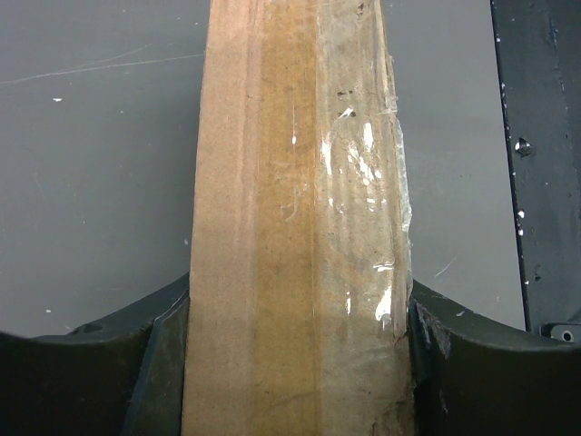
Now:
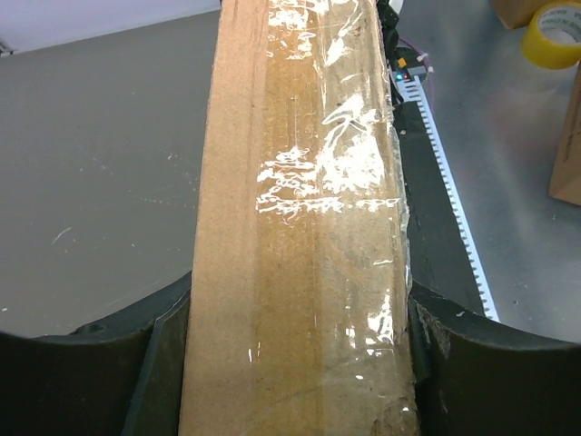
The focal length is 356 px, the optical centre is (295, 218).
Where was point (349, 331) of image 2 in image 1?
moved
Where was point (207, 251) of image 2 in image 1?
moved
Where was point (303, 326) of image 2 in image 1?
moved
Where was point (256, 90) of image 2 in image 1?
moved
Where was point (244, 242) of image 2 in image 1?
moved
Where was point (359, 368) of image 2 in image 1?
moved
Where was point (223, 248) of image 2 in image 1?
moved
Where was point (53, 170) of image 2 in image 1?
out of view
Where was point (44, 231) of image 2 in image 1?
out of view
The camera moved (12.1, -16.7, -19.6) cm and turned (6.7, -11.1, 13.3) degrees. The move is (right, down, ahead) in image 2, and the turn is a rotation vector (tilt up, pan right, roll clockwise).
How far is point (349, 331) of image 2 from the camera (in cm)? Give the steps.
Match in image 1: it moved, so can't triangulate
Depth by eye ≈ 8.9 cm
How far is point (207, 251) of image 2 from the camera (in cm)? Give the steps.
Match in image 1: it moved, so can't triangulate
Depth by eye ≈ 10.2 cm
